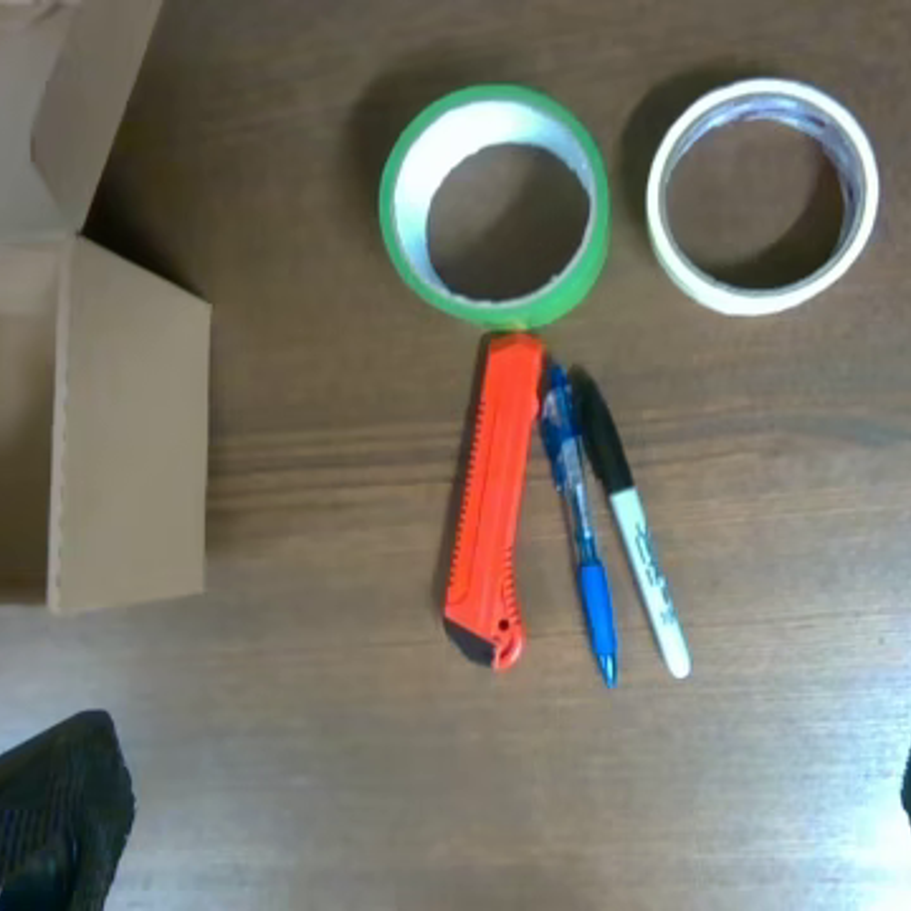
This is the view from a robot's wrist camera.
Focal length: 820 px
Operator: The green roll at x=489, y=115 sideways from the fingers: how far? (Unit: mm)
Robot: Left 16 mm
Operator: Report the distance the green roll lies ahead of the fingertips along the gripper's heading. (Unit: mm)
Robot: 284 mm
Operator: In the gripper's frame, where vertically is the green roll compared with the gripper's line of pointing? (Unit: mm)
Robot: Up 58 mm
